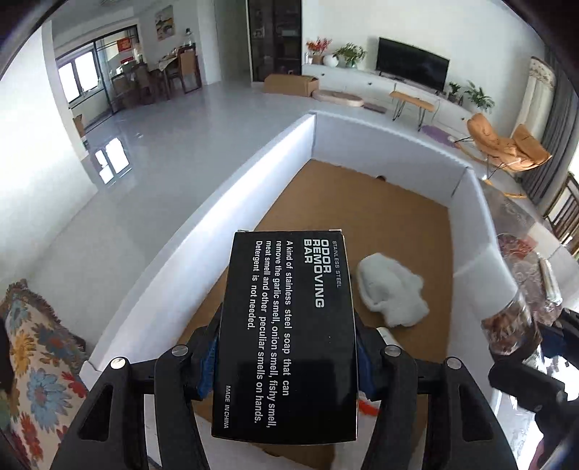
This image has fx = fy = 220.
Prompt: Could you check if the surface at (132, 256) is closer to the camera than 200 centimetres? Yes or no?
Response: Yes.

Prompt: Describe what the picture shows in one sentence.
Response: A black robotic gripper holds a black box with white printed text above a large white bin with a brown bottom, in a bright room with plants, a television and an orange-brown chair.

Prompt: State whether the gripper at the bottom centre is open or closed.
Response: Partly open, gripping an item

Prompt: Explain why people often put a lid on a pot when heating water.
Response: A lid traps heat and steam, so the water boils faster.

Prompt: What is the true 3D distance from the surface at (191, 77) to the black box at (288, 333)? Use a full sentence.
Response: The distance separating the surface at (191, 77) and the black box at (288, 333) is roughly 451.3 centimetres.

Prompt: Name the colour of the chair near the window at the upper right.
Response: Orange-brown

